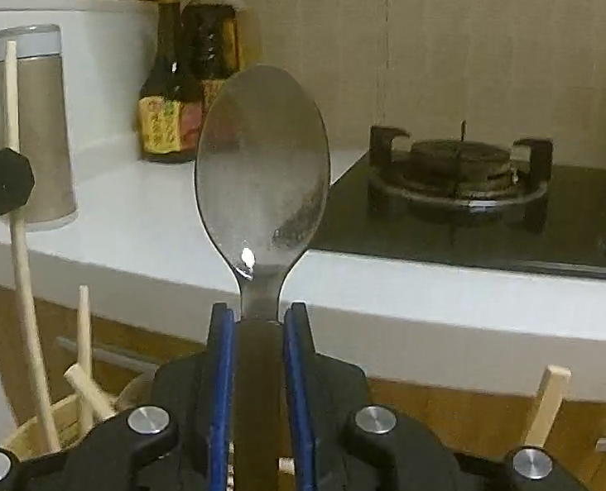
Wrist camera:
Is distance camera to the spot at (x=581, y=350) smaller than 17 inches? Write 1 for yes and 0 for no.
1

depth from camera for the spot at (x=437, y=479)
2.8 inches from the camera.

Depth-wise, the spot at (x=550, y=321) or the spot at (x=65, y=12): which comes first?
Should be the spot at (x=550, y=321).

